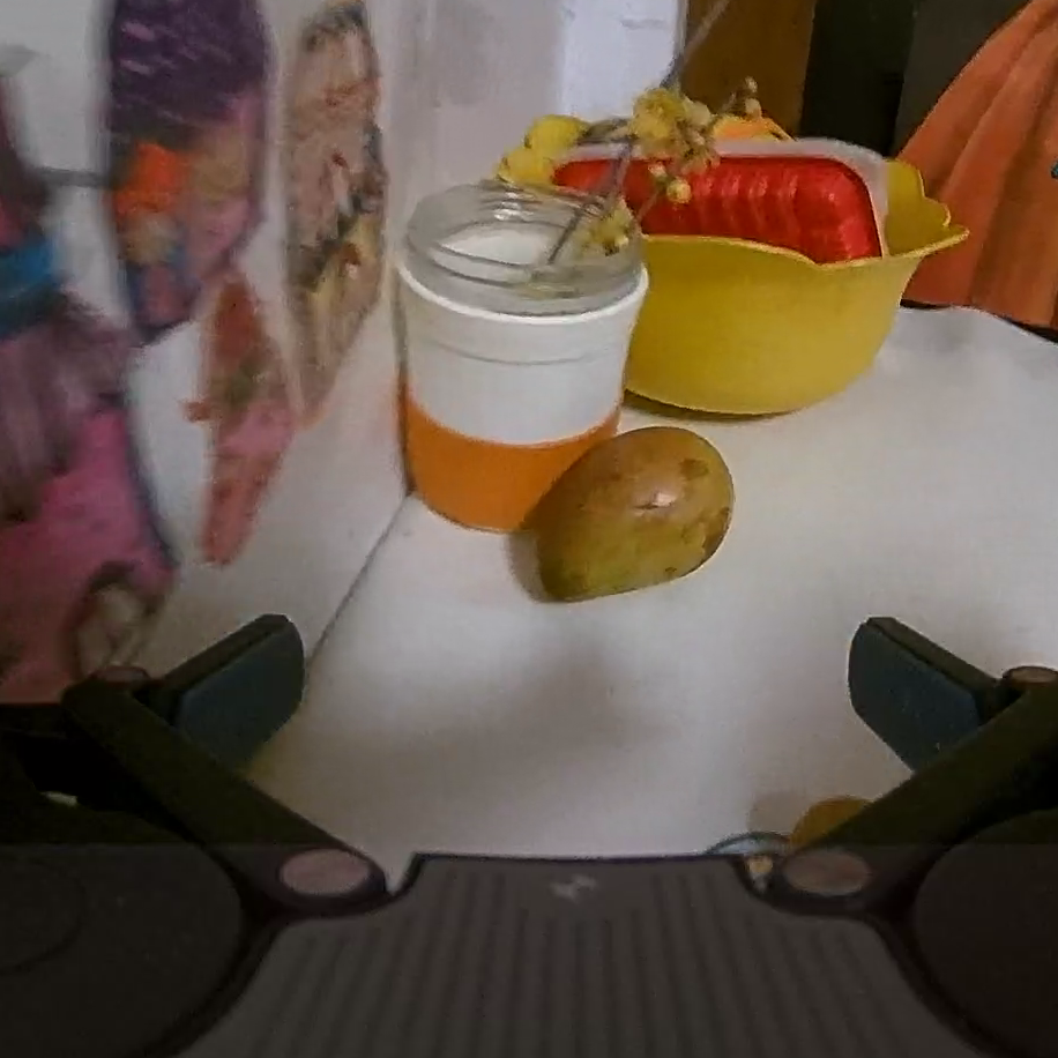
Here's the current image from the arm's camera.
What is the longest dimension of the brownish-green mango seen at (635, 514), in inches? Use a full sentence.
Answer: The estimated length of the brownish-green mango seen at (635, 514) is 2.8 in.
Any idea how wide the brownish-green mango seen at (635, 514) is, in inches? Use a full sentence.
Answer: A gripper closing on the brownish-green mango seen at (635, 514) needs an opening of about 2.0 in.
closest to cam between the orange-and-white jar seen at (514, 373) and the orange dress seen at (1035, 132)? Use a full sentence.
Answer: Comparing the orange-and-white jar seen at (514, 373) and the orange dress seen at (1035, 132), the smaller distance from the camera belongs to the orange-and-white jar.
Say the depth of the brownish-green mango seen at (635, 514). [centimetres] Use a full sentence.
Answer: The distance between the lens and the brownish-green mango seen at (635, 514) is 26.7 cm.
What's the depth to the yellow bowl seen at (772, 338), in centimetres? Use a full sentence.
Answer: The depth of the yellow bowl seen at (772, 338) is 33.4 cm.
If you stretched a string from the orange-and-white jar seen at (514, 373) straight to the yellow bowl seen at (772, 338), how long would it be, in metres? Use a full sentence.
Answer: The yellow bowl seen at (772, 338) lies at a distance from the orange-and-white jar seen at (514, 373) of about 0.117 m.
